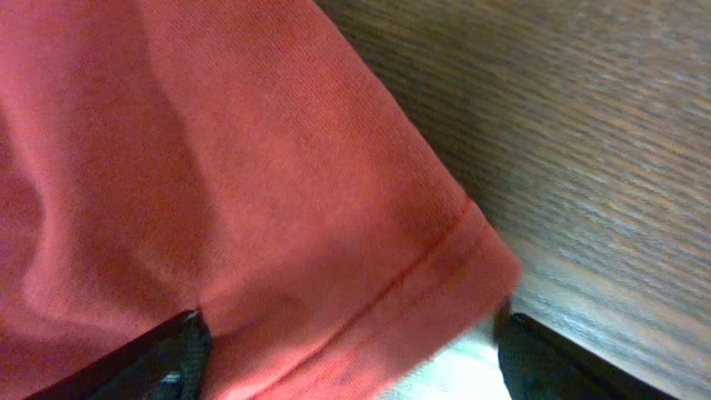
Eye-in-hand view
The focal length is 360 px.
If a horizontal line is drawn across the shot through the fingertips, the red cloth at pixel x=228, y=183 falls above it.
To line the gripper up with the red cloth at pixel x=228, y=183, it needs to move 3 centimeters to the left.
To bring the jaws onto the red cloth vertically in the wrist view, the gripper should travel 4 centimeters up.
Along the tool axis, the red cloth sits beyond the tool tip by 1 centimeter.
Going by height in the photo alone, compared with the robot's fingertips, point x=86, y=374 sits lower.
